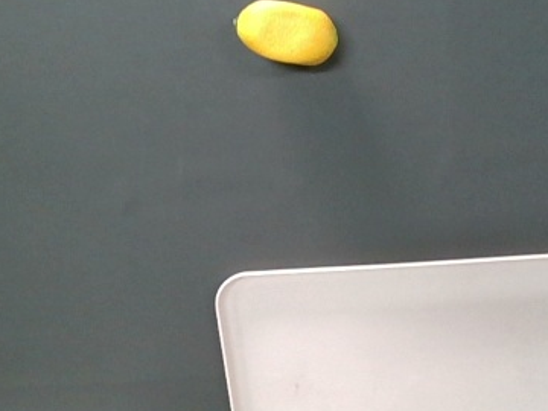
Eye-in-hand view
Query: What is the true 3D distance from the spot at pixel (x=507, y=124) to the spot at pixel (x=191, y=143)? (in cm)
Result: 29 centimetres
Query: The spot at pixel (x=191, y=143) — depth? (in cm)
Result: 57 centimetres
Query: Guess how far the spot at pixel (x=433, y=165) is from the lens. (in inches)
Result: 21 inches
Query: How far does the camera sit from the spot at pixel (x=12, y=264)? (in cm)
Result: 63 centimetres
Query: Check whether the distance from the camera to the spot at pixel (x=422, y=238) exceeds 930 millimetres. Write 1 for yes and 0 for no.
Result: 0
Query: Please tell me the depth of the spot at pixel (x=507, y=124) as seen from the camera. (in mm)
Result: 514 millimetres
